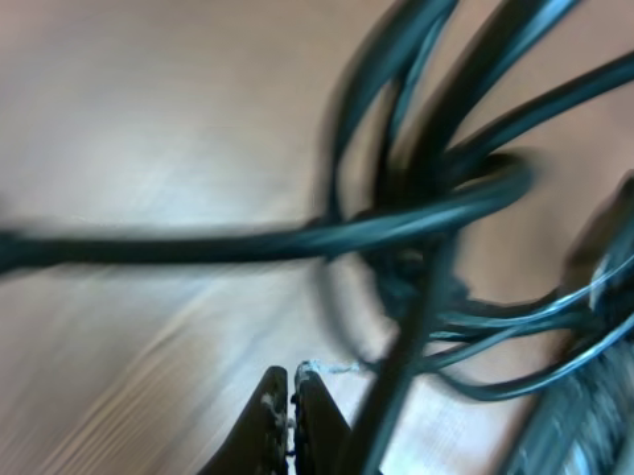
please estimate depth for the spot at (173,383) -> 37.4 cm
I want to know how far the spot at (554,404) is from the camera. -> 46.8 cm
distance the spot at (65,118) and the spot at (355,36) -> 31.3 cm
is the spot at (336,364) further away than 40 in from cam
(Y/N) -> N
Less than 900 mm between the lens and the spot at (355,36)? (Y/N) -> Y
